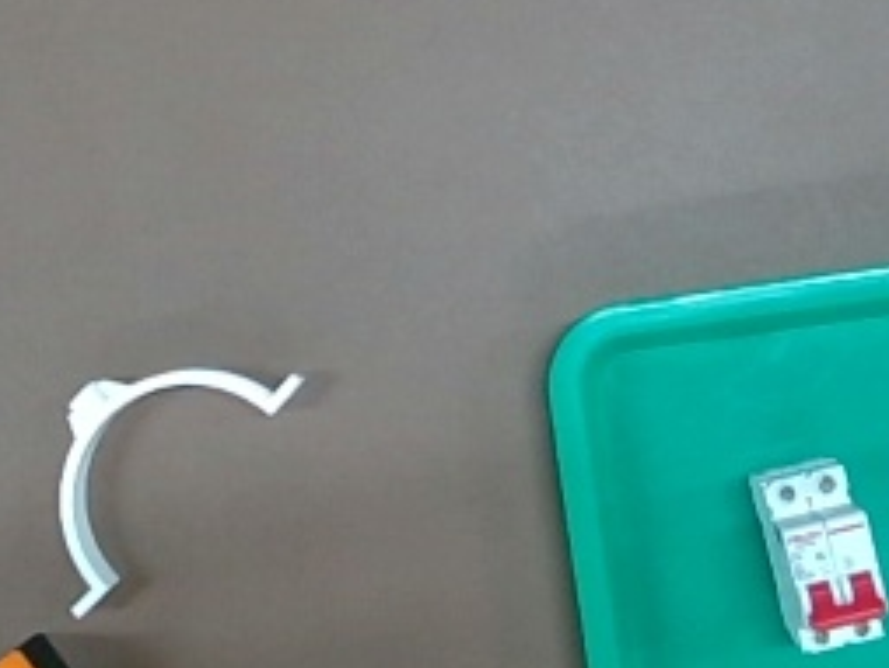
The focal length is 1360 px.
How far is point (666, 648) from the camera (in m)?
0.626
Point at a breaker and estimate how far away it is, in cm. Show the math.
Location: (831, 557)
Edge pixels: (801, 467), (844, 644)
Size in pixels = √((844 − 801)² + (644 − 467)²) = 182 px
Actual size ≈ 7.5 cm
Distance = focal length × actual size ÷ size in pixels = 1360 × 7.5 ÷ 182 = 56.0 cm
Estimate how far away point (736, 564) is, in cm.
62.3
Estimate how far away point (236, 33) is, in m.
0.630
